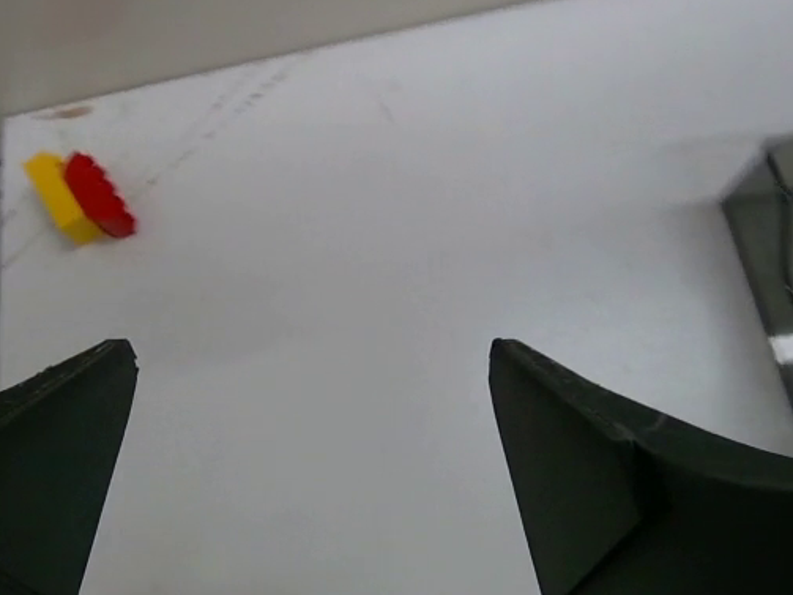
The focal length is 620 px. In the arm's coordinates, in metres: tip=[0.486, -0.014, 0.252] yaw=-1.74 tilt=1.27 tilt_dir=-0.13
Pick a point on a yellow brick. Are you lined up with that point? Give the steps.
Yellow brick: pixel (44, 169)
Where the gripper would land if lowered vertically: (372, 456)
Offset right in the picture ≈ -0.219 m
Offset up in the picture ≈ 0.191 m
Picture right, in the arm's axes = (cos(yaw), sin(yaw)) = (cos(-1.74), sin(-1.74)) = (-0.168, -0.986)
Picture up, in the arm's axes = (-sin(yaw), cos(yaw)) = (0.986, -0.168)
Move = offset right × picture right + offset up × picture up = -0.219 × (-0.168, -0.986) + 0.191 × (0.986, -0.168) = (0.225, 0.184) m
Target = tip + move = (0.486, -0.014) + (0.225, 0.184) = (0.711, 0.170) m
Distance to move = √(0.225² + 0.184²) = 0.291 m
Lined up (within 0.02 m)? 0.291 ≥ 0.02, so no
